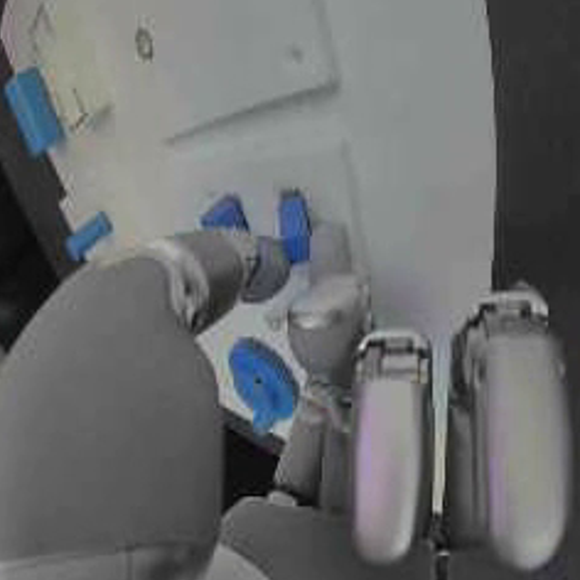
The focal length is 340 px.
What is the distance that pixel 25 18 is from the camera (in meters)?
0.184

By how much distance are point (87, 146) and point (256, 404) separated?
211 mm

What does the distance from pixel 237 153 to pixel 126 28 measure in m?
0.082

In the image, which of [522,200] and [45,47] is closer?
[522,200]

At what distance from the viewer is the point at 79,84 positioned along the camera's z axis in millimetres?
165

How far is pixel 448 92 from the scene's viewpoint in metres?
0.092

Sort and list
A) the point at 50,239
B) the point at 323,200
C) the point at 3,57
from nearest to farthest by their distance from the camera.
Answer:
the point at 323,200
the point at 3,57
the point at 50,239

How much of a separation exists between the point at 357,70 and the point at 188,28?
0.073m

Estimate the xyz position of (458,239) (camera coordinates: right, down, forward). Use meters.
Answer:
(0.062, -0.015, 0.115)

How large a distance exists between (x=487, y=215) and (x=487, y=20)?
5.1 cm

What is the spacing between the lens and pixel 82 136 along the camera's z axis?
0.729 feet

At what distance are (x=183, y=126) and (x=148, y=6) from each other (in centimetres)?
5.0

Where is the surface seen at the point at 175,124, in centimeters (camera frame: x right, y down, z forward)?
(-5.6, -6.8, 15.4)

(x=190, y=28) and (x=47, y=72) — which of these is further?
(x=47, y=72)

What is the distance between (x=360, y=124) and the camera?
11.4cm

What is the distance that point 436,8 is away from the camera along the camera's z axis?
82 mm

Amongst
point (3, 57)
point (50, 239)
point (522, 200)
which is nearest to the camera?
point (522, 200)

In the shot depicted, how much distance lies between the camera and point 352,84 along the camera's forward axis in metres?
0.108

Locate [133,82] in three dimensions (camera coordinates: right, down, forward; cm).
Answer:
(-8.3, -9.3, 15.7)

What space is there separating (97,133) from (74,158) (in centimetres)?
6.1

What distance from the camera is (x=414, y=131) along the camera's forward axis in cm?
10.5

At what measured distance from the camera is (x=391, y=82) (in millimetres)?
101

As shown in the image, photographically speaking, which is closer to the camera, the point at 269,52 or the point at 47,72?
the point at 269,52
